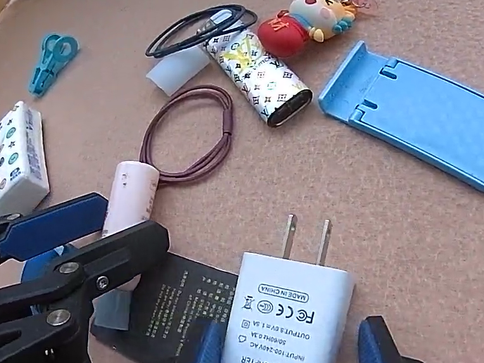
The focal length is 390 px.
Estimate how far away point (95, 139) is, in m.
0.20
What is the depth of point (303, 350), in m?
0.11
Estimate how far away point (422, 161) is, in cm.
13.9
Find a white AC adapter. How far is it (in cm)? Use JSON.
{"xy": [286, 330], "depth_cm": 11.4}
